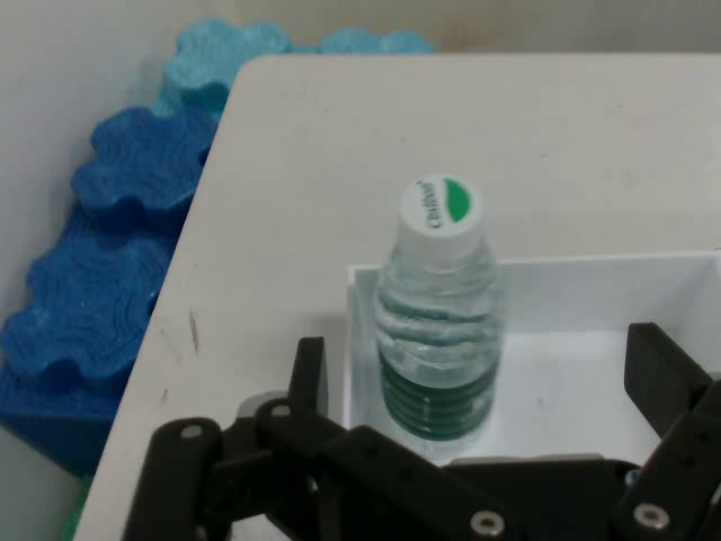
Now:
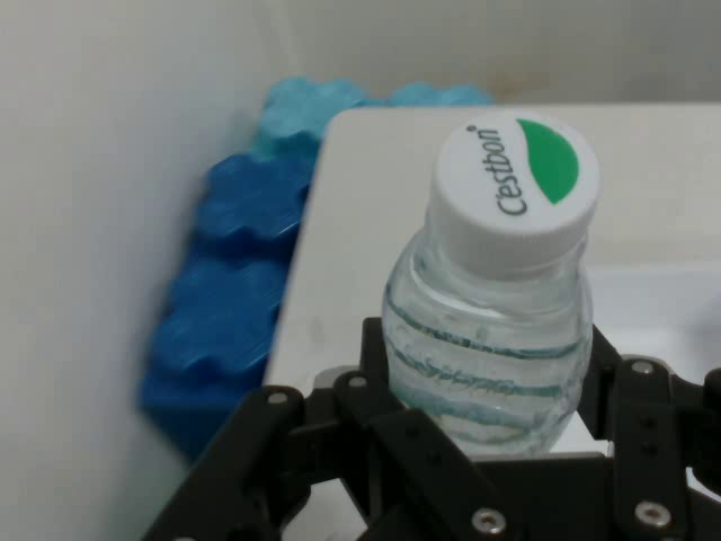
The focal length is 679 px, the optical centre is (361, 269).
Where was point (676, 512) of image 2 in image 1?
on the gripper
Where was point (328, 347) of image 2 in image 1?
[205, 350]
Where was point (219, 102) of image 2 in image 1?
[111, 45]
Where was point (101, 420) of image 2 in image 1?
out of view
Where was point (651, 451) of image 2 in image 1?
on the gripper
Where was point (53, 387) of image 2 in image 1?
out of view
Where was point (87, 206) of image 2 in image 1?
out of view
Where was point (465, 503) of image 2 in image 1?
on the gripper
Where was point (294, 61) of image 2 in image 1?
[219, 2]
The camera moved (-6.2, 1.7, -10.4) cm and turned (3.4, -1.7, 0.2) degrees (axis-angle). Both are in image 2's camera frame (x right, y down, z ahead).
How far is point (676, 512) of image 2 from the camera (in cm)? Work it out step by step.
In image 1: it moves with the camera, so can't triangulate
Estimated depth ~ 9.4 cm
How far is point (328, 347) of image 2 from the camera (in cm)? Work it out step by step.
In image 1: (205, 350)
Lens distortion: small
Without the rotation = (205, 350) rotated by (-3.4, 1.7, -0.2) degrees = (225, 391)
Shift in x = 225 - 328 = -103 px
Pixels from centre = 225 - 361 = -136 px
Depth = (focal length * move right - pixels from centre * move ahead) / shift = (679 * (-6.2) - (-136) * (-10.4)) / (-103) = (-4209.8 - 1414.4) / (-103) = -5624.2 / (-103) = 54.6 cm
